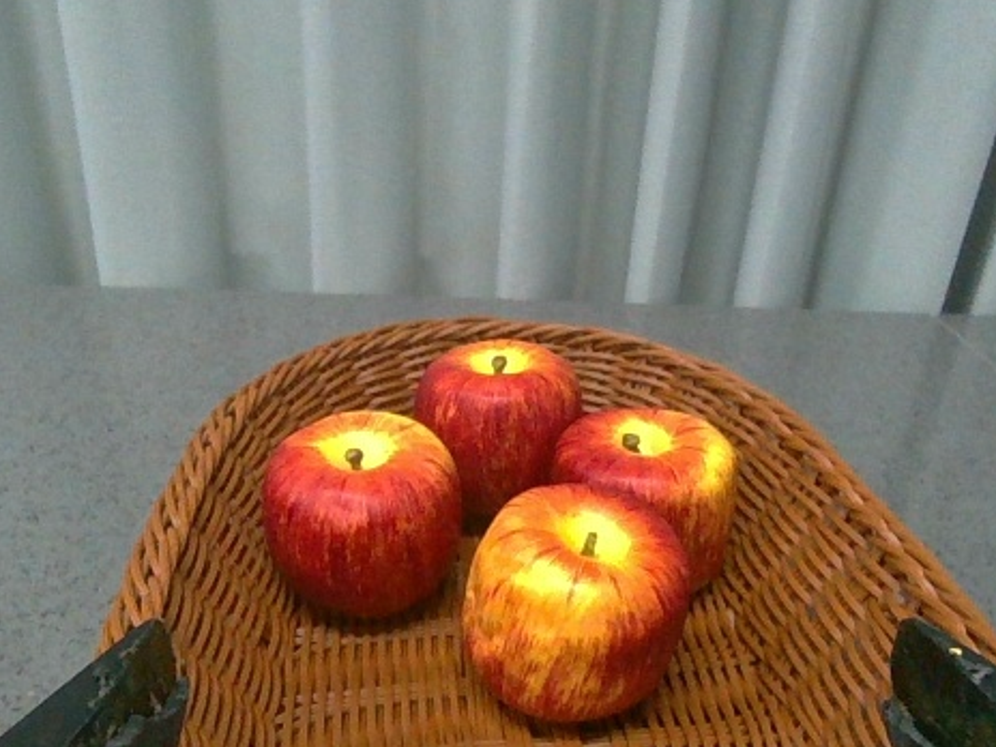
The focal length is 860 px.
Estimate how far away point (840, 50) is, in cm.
56.5
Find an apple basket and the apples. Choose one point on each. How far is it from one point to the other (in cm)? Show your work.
Apple basket: at (217, 569), depth ≈ 28.2 cm
Apples: at (578, 597), depth ≈ 24.2 cm
Offset across the image ≈ 11.2 cm
Depth offset = 28.2 − 24.2 = 4.0 cm
Distance = √(offset across the image² + depth offset²) = √(11.2² + 4.0²) = 11.9 cm
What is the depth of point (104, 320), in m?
0.60
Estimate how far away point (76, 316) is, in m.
0.60
